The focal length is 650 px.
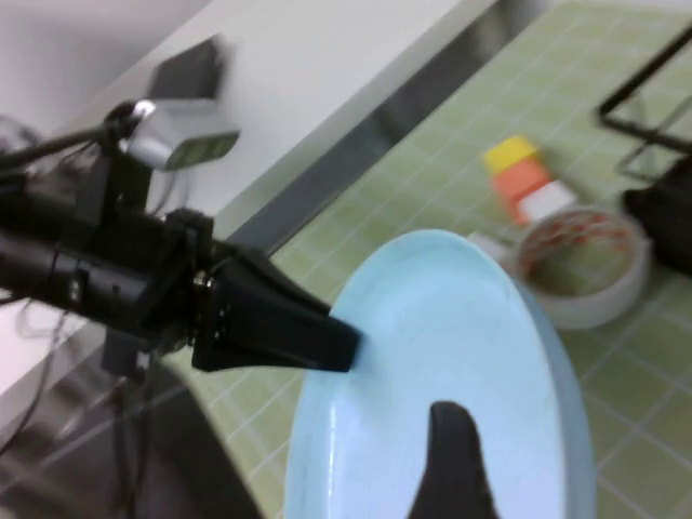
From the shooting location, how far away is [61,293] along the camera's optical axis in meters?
0.273

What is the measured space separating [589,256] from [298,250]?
262 mm

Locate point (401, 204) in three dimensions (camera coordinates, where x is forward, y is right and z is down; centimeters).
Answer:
(58.6, 5.8, -5.7)

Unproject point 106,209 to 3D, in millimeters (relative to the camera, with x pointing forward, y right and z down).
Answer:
(276, -97, -25)

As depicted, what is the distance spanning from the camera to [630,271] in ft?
1.415

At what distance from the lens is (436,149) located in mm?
611

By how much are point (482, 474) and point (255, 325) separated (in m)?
0.205

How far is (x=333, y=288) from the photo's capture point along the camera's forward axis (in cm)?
56.3

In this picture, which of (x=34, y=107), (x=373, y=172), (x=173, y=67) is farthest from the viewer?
(x=34, y=107)

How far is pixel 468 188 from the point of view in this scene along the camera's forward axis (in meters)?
0.560

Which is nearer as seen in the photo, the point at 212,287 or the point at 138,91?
the point at 212,287

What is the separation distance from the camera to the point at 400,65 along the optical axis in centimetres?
73.0

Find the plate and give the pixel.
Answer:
(433,358)

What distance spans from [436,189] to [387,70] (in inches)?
8.36

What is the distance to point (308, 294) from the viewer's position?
0.297m

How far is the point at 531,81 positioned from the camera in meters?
0.610

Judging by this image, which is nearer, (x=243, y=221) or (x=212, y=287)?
(x=212, y=287)

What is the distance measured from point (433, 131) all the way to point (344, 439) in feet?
1.339
